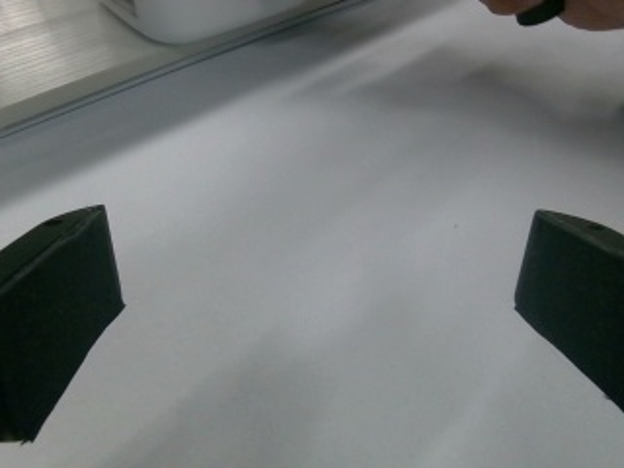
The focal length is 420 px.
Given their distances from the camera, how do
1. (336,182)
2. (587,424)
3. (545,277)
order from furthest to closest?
(336,182) > (587,424) > (545,277)

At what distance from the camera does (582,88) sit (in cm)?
26.4

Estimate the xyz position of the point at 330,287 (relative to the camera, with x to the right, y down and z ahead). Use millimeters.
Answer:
(7, 20, 160)

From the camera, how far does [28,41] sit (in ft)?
0.717

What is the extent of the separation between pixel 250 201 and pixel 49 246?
0.382ft

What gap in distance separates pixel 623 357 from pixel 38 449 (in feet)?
0.471

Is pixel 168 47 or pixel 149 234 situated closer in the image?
pixel 149 234

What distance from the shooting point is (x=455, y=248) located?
17.7cm

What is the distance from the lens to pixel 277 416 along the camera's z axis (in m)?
0.129

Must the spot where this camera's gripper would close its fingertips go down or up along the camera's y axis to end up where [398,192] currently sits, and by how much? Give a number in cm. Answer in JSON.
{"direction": "up", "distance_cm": 2.1}

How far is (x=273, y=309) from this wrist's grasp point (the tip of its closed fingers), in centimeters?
5.0

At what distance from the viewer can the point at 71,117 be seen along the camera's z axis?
20.6 cm

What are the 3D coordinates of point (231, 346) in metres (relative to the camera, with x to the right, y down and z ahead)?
(-0.028, 0.038, 0.142)

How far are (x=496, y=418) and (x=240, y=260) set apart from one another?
4.01 inches

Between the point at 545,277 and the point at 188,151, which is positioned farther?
the point at 188,151

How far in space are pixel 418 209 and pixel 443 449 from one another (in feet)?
0.318

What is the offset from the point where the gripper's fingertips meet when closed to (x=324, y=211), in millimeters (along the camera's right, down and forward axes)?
(2, -12, 72)

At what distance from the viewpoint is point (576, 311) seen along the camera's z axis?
83 millimetres

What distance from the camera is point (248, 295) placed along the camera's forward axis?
0.154m

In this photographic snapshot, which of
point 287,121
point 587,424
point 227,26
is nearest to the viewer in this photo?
point 587,424

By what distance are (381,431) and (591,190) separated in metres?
0.158

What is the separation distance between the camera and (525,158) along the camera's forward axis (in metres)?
0.217

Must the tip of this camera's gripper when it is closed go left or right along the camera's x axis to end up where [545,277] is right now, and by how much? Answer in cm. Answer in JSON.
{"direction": "right", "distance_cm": 4.4}

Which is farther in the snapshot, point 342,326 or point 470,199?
point 470,199

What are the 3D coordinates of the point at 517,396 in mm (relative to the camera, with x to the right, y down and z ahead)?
(67, 53, 140)

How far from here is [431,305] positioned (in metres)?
0.159
